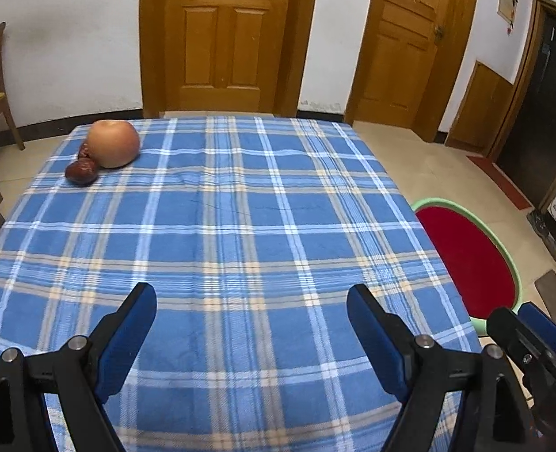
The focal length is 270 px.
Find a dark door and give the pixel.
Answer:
(549,105)

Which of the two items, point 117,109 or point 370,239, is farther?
point 117,109

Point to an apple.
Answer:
[113, 143]

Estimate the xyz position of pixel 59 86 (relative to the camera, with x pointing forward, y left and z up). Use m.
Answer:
(1.095, 1.322, 0.846)

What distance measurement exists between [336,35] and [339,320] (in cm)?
166.3

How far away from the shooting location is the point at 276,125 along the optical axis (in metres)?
0.46

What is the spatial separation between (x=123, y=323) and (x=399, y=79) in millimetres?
2353

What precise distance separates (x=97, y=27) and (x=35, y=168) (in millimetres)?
897

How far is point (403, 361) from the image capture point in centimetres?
6.8

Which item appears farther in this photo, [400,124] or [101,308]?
[400,124]

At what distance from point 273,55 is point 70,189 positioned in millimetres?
1674

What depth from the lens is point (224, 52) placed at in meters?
1.46

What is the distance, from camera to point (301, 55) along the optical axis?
54.50 inches

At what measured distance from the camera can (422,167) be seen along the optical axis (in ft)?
5.52

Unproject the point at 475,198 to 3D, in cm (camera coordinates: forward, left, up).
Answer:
(155.8, -142.2, 17.3)

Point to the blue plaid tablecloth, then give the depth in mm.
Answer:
(221, 229), 272 mm

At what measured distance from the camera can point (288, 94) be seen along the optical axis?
1573mm

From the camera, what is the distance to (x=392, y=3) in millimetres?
1315

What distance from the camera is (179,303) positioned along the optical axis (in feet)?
0.68

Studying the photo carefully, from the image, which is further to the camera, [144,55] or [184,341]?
[144,55]
